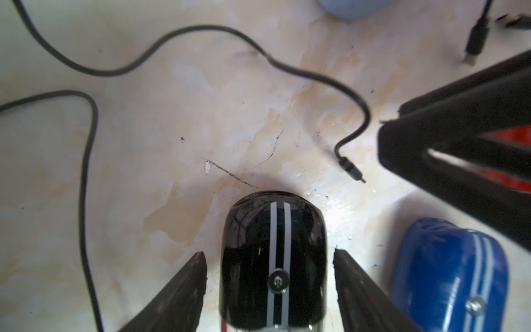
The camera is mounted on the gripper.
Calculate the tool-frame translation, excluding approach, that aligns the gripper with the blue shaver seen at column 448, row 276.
I'd say 9.6 centimetres right and 0.8 centimetres down.
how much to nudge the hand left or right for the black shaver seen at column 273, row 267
It's 0.3 centimetres right.
